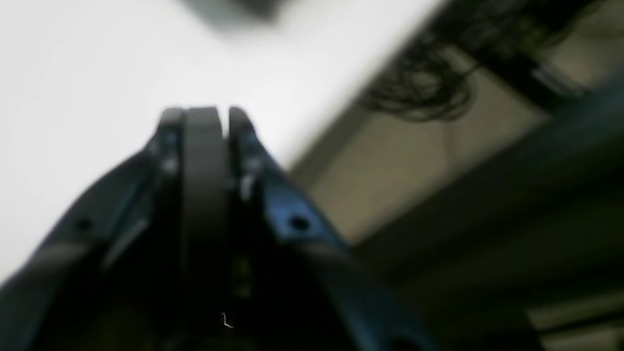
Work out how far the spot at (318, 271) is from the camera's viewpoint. roughly 7.7 cm
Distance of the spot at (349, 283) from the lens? roughly 7.6 cm
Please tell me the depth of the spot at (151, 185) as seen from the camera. roughly 8.9 cm
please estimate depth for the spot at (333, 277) roughly 7.6 cm
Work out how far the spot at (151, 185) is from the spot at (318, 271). roughly 3.2 cm
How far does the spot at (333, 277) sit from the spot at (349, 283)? roughly 0.2 cm
